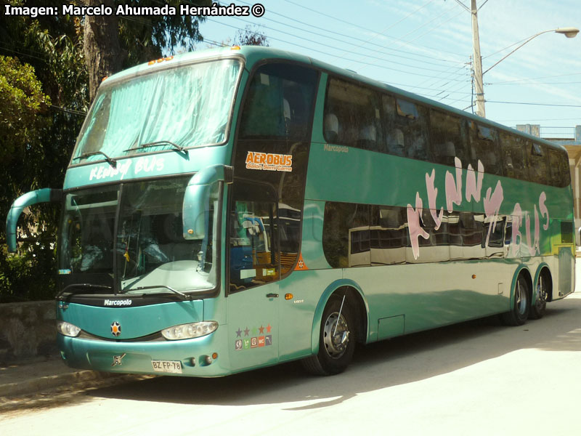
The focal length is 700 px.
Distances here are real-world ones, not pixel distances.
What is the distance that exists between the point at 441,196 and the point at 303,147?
419cm

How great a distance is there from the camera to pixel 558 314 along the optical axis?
17750mm

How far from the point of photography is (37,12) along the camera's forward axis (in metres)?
13.7

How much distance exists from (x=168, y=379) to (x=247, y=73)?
14.6 feet

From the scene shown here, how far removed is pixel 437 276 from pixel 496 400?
4800mm

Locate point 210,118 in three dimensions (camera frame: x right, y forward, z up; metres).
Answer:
(-0.91, 8.05, 1.15)

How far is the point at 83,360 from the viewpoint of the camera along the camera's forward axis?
8281mm

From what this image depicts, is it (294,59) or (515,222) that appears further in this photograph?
(515,222)

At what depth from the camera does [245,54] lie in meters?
8.25

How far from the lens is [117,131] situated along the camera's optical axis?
8836 millimetres

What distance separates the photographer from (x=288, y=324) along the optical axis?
338 inches

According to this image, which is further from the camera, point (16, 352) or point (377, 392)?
point (16, 352)

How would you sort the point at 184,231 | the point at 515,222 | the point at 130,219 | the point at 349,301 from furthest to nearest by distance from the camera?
the point at 515,222 → the point at 349,301 → the point at 130,219 → the point at 184,231

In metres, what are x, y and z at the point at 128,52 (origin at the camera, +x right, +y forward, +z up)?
(-3.54, 15.29, 3.60)

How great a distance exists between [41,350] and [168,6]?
318 inches

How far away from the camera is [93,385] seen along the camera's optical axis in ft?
31.2

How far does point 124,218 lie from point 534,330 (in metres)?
9.71

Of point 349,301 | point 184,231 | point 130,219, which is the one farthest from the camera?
point 349,301

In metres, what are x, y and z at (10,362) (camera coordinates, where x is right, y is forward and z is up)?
(-4.19, 10.48, -2.17)

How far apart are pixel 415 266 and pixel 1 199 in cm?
747

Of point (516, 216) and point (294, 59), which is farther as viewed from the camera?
point (516, 216)

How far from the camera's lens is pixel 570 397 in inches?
298

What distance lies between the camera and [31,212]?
13.9m
